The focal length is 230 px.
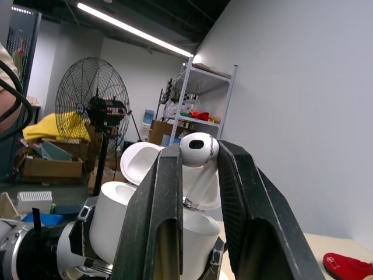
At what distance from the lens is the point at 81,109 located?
1156mm

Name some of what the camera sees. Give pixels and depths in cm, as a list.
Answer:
- earbud [198,149]: 9.7 cm

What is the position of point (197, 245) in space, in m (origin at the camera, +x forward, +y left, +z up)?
(0.109, -0.007, -0.050)

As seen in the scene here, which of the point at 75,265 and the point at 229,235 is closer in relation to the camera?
the point at 229,235

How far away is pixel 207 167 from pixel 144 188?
4.3 cm

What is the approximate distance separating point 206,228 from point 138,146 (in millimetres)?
66

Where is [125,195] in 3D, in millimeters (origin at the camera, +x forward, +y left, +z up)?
(131, 33, -32)

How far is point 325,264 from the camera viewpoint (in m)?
0.59

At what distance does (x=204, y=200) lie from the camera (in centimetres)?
12.9

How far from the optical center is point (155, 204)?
0.204ft

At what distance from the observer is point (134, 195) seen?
2.67 inches

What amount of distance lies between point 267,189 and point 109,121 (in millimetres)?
1187

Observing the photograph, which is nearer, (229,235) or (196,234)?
(229,235)

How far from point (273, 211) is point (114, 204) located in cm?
9.1

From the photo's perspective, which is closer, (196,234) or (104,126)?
(196,234)

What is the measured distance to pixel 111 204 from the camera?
126 millimetres

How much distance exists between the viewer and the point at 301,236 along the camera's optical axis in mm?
57

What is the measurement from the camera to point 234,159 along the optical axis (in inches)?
3.00
